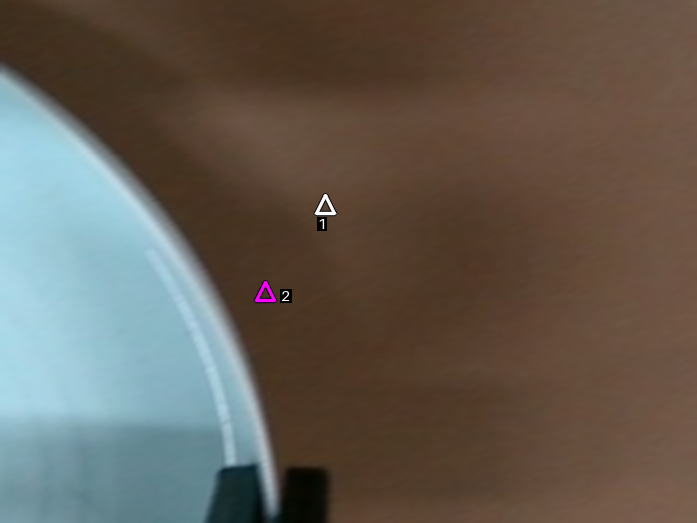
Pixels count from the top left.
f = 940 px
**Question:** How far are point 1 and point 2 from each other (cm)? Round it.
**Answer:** 2 cm

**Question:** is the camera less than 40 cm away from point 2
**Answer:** yes

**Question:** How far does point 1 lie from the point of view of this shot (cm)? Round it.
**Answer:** 17 cm

